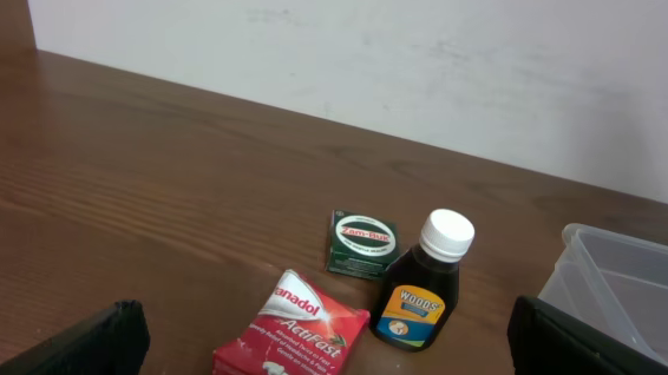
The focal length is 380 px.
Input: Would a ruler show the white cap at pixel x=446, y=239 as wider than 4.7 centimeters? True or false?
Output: False
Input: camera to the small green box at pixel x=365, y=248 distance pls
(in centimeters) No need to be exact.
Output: 34
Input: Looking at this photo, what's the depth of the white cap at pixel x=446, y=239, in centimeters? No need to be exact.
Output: 23
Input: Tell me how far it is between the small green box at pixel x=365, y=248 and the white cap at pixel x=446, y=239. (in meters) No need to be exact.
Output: 0.11
